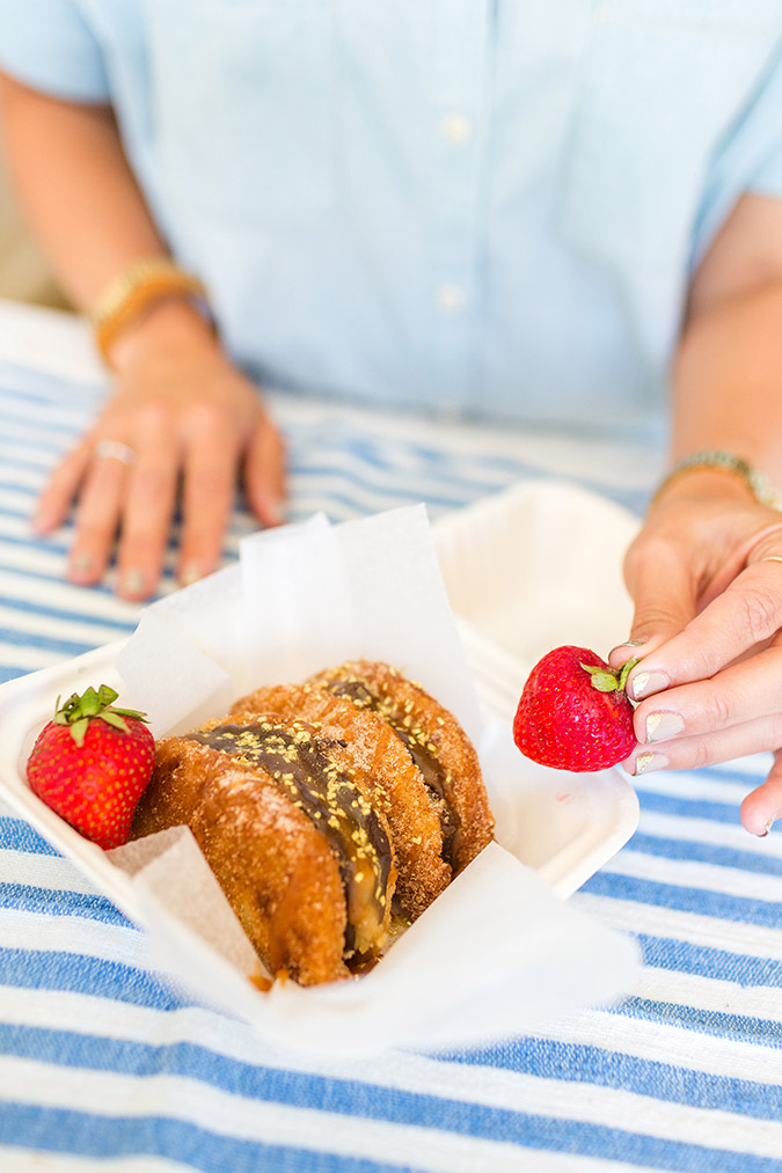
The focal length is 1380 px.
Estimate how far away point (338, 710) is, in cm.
41.0
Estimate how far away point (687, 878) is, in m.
0.45
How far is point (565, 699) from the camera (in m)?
0.40
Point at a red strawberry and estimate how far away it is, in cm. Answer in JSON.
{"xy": [93, 764], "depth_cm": 37.1}
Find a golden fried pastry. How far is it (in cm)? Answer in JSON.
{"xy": [280, 838], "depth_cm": 36.3}
